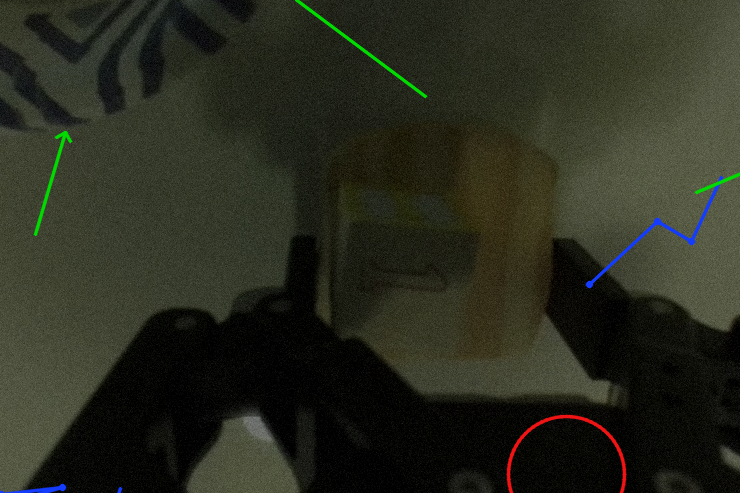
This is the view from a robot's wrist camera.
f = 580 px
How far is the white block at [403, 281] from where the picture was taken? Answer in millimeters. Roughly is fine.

approx. 131 mm

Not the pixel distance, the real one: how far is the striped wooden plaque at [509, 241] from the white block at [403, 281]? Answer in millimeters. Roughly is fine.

approx. 42 mm

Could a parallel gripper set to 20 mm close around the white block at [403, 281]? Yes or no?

no

